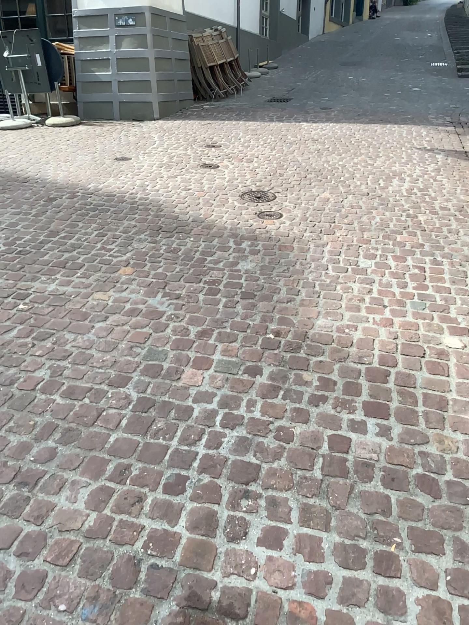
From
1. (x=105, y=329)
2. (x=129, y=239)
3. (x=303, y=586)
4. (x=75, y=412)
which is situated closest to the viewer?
(x=303, y=586)

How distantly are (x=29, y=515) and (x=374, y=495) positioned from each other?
3.60 feet

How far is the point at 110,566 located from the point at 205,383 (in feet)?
2.88

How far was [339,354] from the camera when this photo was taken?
2412 millimetres

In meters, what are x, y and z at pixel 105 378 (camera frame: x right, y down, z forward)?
(-0.55, 0.31, 2.23)

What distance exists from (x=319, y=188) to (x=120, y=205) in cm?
172

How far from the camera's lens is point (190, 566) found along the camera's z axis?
1.47 m

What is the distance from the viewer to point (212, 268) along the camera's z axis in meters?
3.19

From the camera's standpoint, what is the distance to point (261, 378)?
2.25 meters

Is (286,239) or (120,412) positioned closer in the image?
(120,412)

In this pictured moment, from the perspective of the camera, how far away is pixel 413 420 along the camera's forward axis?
2016mm

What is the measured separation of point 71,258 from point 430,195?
9.67 ft

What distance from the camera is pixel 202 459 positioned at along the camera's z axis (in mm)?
1827

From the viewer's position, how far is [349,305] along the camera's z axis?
281 cm

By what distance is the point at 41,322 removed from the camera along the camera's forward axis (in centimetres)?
263

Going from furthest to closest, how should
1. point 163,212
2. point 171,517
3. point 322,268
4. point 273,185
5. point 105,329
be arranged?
point 273,185
point 163,212
point 322,268
point 105,329
point 171,517

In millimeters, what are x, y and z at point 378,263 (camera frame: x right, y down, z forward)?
(910, -263, 3264)

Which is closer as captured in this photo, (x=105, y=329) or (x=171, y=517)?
(x=171, y=517)

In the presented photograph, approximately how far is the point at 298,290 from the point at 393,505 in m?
1.48

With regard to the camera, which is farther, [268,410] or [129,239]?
[129,239]

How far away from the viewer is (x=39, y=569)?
147 centimetres

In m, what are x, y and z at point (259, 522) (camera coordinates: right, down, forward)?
(0.08, 0.67, 1.60)

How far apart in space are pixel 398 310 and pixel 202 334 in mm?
1052
